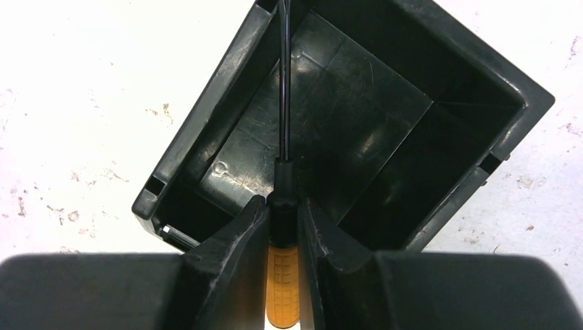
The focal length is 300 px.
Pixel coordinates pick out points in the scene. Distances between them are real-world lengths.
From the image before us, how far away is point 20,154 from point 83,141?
1.89 inches

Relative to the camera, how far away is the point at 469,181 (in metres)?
0.126

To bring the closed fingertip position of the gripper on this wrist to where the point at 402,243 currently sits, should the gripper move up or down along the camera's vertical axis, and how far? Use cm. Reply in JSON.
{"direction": "down", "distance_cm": 1.8}

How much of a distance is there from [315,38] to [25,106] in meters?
0.198

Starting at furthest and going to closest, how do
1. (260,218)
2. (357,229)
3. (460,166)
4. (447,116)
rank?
1. (357,229)
2. (447,116)
3. (460,166)
4. (260,218)

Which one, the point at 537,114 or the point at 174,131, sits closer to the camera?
the point at 537,114

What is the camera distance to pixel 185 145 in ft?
0.410

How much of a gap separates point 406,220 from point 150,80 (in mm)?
174

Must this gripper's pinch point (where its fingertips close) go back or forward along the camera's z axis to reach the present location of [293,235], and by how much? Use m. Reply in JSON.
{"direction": "back", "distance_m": 0.022}

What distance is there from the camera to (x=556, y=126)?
192 mm

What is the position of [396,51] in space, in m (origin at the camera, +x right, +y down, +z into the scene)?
(0.056, -0.059, 0.154)

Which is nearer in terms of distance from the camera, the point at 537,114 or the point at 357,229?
the point at 537,114

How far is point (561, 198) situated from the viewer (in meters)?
0.204

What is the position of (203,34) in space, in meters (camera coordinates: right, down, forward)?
(-0.053, -0.080, 0.184)

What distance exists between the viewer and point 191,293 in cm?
3.8

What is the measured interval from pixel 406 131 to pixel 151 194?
0.508ft

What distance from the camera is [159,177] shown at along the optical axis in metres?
0.129

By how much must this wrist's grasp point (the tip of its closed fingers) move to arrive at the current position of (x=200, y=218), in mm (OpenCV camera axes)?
(-54, 16, 41)

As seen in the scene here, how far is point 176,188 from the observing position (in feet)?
0.476

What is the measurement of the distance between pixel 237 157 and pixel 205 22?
0.087 meters

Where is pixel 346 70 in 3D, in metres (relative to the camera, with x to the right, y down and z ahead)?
(0.036, -0.059, 0.187)

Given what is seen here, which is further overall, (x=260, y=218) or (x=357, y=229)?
(x=357, y=229)

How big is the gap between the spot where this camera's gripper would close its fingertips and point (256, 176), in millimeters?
61

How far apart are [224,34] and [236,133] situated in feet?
0.205

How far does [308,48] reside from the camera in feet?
0.605

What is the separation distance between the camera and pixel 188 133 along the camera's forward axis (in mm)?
124

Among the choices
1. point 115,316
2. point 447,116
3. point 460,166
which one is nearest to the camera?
point 115,316
